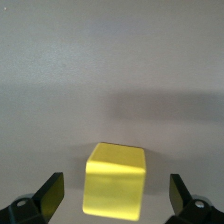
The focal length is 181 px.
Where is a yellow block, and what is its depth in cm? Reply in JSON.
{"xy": [116, 188], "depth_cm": 15.0}
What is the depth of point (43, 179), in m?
0.20
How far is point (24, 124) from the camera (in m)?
0.19
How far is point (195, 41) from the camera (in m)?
0.17
